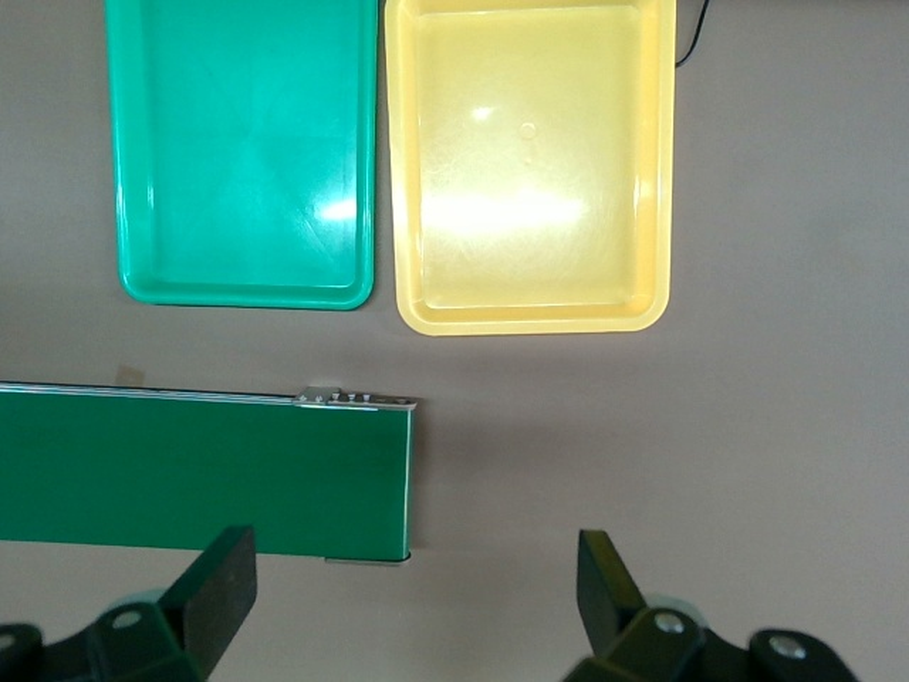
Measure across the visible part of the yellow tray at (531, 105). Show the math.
Physical size ≈ 26.3 cm
Edge pixels: (392, 167), (671, 167)
Size in pixels = 671 − 392 = 279 px
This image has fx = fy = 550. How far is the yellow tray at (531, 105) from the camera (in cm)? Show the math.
Depth = focal length × physical size ÷ size in pixels = 550 × 26.3 ÷ 279 = 51.8 cm
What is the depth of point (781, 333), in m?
0.559
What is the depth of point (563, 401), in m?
0.572
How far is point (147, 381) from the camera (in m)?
0.579
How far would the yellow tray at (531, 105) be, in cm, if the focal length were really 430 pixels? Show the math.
Depth = focal length × physical size ÷ size in pixels = 430 × 26.3 ÷ 279 = 40.5 cm
